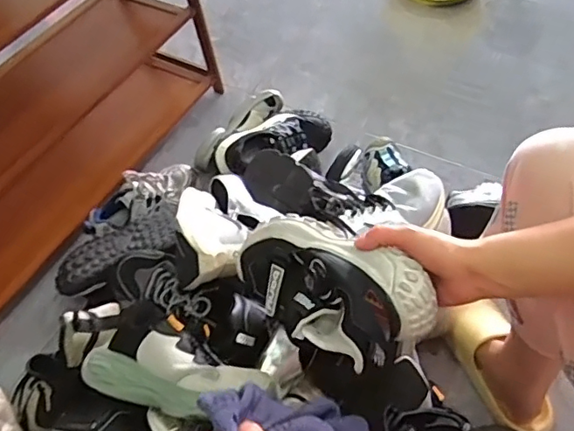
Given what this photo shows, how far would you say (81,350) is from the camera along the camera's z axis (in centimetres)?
67.1

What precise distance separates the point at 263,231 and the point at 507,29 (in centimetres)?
95.2

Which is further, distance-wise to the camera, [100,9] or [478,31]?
[478,31]

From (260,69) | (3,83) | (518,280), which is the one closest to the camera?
(518,280)

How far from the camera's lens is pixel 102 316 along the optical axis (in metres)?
0.693

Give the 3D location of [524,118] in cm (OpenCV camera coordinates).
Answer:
(49.9, -20.4, 104.6)

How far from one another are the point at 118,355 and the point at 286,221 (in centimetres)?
24.7

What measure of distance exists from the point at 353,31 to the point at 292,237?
87.3cm

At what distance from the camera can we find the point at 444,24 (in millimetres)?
1236

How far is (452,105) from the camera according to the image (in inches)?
42.27

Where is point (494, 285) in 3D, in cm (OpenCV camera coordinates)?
(17.5, 5.8, 43.5)

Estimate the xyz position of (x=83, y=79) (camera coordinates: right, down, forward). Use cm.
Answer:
(-40.8, -27.6, 106.5)

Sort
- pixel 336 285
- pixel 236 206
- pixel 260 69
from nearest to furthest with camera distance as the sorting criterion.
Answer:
1. pixel 336 285
2. pixel 236 206
3. pixel 260 69

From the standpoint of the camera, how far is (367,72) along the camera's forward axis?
1210 millimetres

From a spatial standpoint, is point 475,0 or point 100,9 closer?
point 100,9

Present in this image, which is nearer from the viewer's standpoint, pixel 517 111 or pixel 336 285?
pixel 336 285

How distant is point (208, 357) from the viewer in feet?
1.939

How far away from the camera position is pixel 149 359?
596 millimetres

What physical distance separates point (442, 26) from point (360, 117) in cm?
38.5

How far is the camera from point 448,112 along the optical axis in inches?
42.10

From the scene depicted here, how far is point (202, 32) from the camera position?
3.419ft

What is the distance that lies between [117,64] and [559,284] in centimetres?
96.6

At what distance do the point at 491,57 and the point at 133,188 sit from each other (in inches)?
33.04
